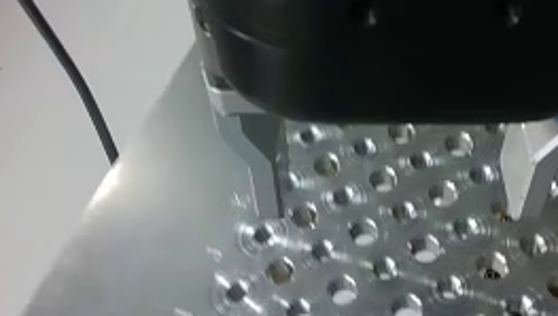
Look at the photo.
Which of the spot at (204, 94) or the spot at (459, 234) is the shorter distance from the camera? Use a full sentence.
Between the spot at (204, 94) and the spot at (459, 234), the one closer to the camera is the spot at (459, 234).

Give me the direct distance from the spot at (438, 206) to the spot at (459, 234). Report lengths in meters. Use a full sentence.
The spot at (438, 206) and the spot at (459, 234) are 0.011 metres apart.

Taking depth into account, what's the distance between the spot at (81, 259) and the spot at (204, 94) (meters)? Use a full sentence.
The 3D distance between the spot at (81, 259) and the spot at (204, 94) comes to 0.073 metres.

